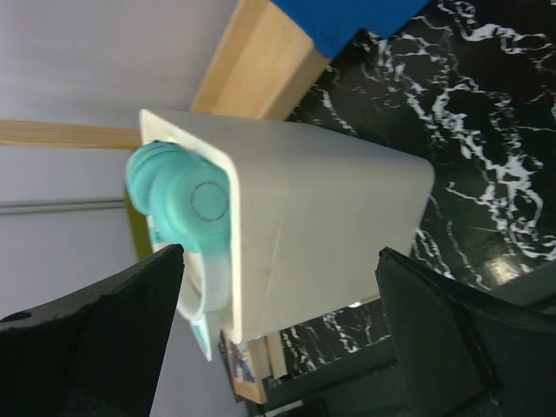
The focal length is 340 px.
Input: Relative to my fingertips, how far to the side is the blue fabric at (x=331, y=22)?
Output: Right 72 millimeters.
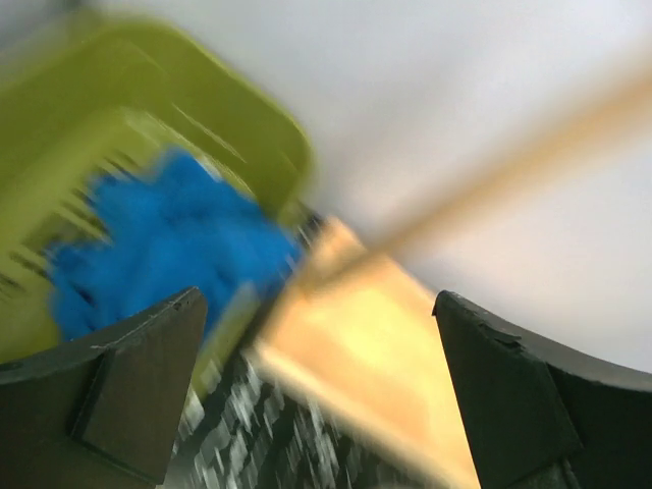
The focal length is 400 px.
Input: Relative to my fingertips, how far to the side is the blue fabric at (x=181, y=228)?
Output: Left 156 millimeters.
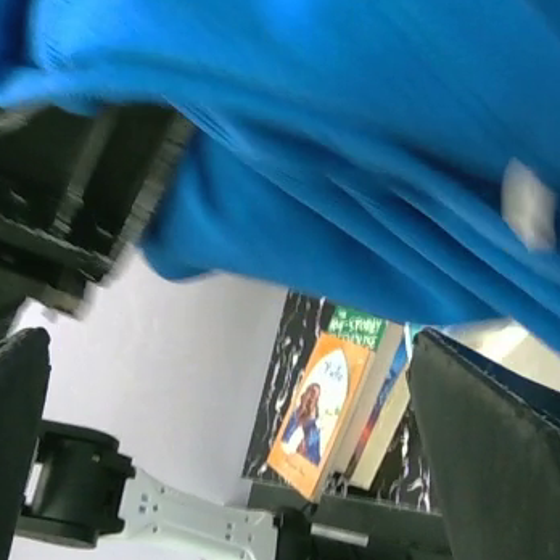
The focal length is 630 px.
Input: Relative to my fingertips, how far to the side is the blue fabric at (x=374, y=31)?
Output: Right 30 millimeters.
